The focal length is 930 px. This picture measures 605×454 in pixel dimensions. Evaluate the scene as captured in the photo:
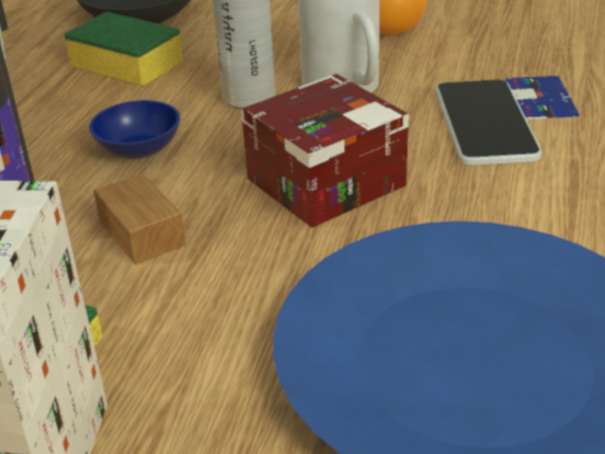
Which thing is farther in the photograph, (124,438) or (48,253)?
(124,438)

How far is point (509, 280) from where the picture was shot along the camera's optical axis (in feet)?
2.216

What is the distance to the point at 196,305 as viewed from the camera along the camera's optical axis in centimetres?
67.8

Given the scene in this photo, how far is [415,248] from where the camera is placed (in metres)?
0.696

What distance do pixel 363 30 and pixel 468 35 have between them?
0.196 metres

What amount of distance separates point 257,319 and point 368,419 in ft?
0.423

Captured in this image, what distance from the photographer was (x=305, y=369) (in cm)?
59.5

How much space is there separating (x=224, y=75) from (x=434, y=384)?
1.401ft

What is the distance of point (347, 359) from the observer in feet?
2.023

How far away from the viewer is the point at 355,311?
65.2cm

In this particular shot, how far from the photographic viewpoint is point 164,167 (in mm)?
838

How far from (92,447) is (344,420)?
15.5 cm

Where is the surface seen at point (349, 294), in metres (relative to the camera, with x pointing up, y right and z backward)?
(-0.048, 0.033, -0.662)

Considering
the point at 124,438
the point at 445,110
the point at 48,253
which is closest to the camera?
the point at 48,253

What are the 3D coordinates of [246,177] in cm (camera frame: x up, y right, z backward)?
(4.4, -4.9, -81.9)

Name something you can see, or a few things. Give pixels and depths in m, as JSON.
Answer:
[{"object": "mug", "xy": [340, 27], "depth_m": 0.885}, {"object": "box", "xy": [326, 148], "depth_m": 0.719}, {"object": "sponge", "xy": [124, 48], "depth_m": 0.959}, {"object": "phone", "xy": [487, 123], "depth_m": 0.862}]

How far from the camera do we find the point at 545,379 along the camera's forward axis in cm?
59.7

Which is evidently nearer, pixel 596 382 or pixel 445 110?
pixel 596 382
